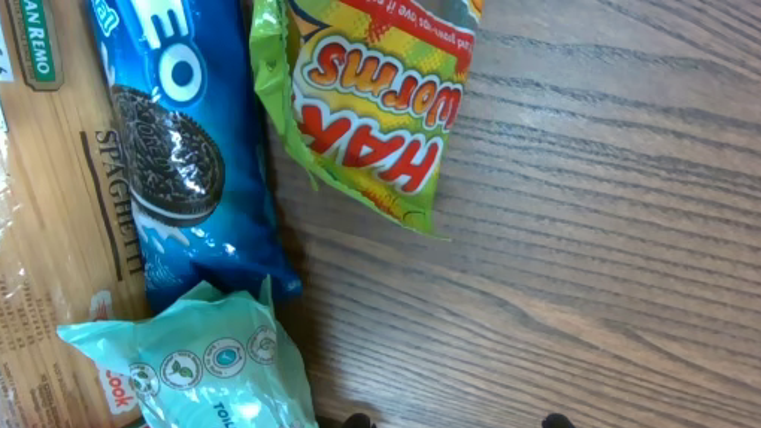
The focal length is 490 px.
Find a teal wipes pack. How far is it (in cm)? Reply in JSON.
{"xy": [208, 358], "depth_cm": 17.3}
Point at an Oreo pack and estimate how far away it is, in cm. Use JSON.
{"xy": [172, 42], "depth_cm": 15.0}
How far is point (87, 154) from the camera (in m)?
0.166
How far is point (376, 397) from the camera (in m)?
0.237
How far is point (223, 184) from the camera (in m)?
0.168
